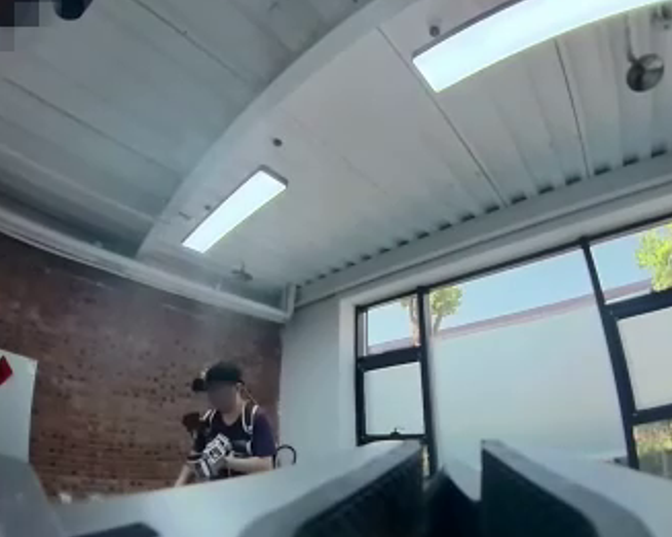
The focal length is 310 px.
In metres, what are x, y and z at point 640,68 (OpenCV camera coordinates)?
(1.127, -0.882, 0.732)

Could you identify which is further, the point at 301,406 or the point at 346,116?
the point at 301,406

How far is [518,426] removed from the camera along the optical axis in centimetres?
191.2

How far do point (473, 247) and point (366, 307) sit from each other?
1.514 meters

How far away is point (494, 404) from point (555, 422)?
53.1cm

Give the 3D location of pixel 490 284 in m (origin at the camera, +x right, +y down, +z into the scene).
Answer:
(1.359, 0.141, 2.526)

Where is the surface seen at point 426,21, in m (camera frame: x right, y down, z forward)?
(0.316, -1.134, 1.185)

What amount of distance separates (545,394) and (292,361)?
288.1 centimetres

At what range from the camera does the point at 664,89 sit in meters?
0.984

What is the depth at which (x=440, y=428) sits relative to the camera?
7.952ft

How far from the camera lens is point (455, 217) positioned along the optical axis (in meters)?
2.488

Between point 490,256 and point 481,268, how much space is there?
0.789 ft

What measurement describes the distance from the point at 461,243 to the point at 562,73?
1559 millimetres

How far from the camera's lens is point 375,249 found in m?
3.119

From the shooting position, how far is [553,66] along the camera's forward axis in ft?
3.846

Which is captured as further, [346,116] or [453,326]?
[453,326]

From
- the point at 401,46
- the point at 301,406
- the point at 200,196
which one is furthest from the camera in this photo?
the point at 301,406

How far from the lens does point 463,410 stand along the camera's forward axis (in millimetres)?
2321

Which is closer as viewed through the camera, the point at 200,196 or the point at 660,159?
the point at 660,159

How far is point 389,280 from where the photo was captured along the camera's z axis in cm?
308.0

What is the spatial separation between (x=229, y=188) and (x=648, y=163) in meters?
3.167

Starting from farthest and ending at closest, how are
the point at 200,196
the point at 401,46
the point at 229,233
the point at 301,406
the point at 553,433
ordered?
the point at 301,406 > the point at 229,233 > the point at 200,196 > the point at 553,433 > the point at 401,46

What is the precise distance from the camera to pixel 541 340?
6.594ft
